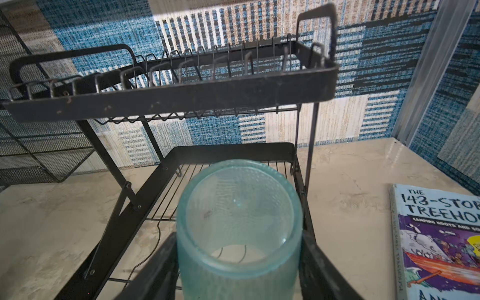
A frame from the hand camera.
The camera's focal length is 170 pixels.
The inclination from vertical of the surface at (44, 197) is 90°.
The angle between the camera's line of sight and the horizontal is 34°.
